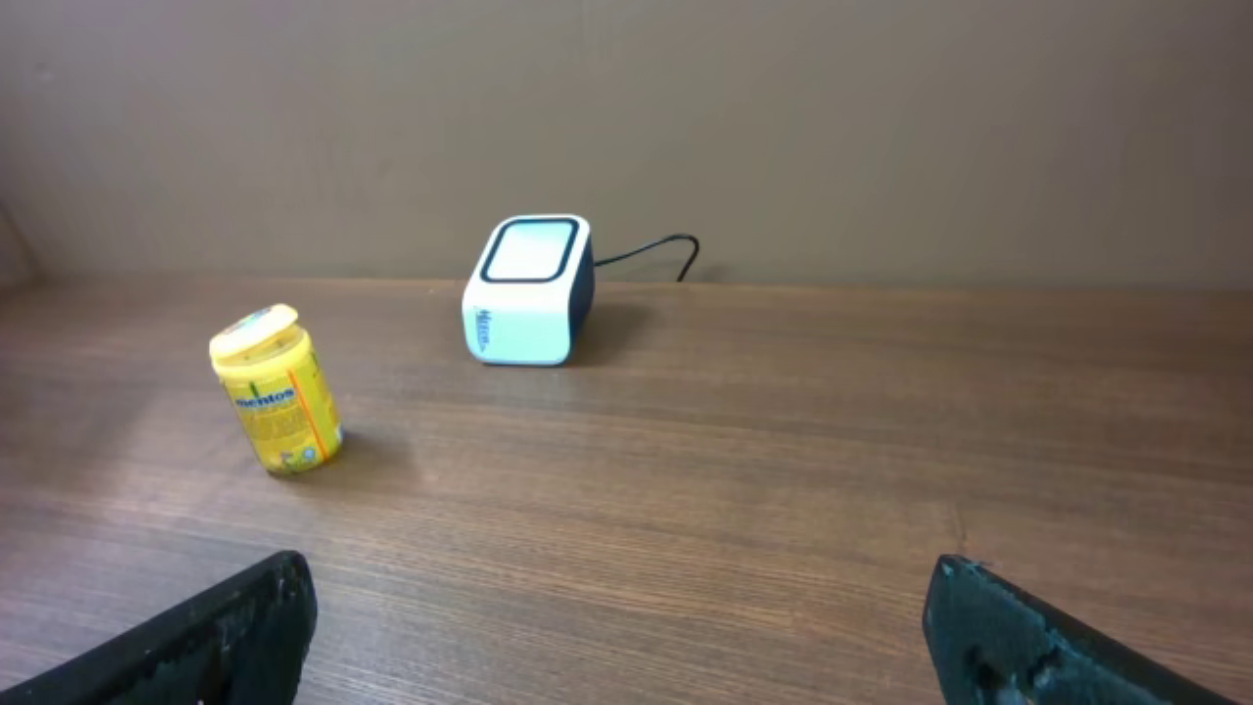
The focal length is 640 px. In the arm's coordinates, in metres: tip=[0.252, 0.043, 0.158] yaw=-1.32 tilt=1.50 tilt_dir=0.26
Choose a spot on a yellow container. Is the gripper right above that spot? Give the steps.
Yellow container: at (263, 355)
Spot straight below the gripper: below the image
Gap right in the image: about -0.226 m
Gap up in the image: about 0.266 m
Image right, in the arm's axes = (cos(yaw), sin(yaw)) = (cos(-1.32), sin(-1.32)) = (0.248, -0.969)
Image up, in the arm's axes = (-sin(yaw), cos(yaw)) = (0.969, 0.248)
Move = gap right * image right + gap up * image up = -0.226 * (0.248, -0.969) + 0.266 * (0.969, 0.248) = (0.202, 0.285) m
Target = tip + move = (0.252, 0.043) + (0.202, 0.285) = (0.454, 0.328) m
Length of the move = sqrt(0.202^2 + 0.285^2) = 0.349 m
Lined up (within 0.02 m)? 0.349 >= 0.02, so no
